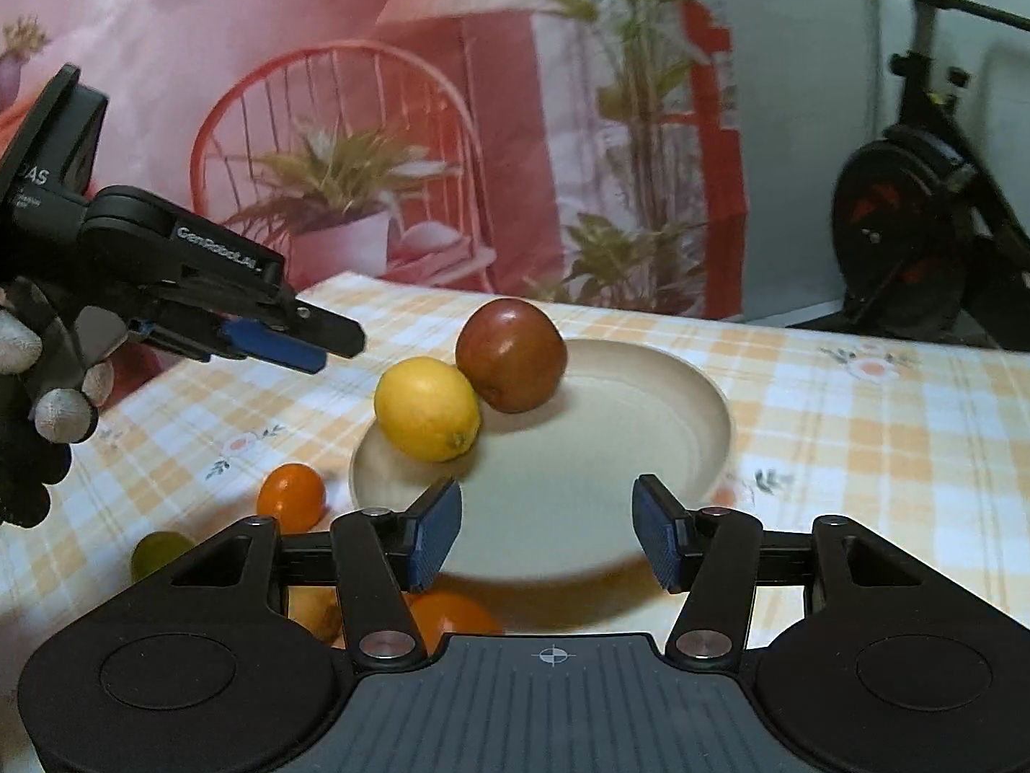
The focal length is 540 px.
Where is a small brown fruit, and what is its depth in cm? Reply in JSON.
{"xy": [509, 349], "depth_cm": 29.6}
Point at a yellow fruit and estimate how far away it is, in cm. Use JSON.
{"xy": [425, 404], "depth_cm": 26.7}
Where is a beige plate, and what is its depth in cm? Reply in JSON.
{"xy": [549, 476], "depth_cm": 27.0}
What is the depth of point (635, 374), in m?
0.324
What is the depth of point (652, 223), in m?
0.878
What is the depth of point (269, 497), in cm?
24.1
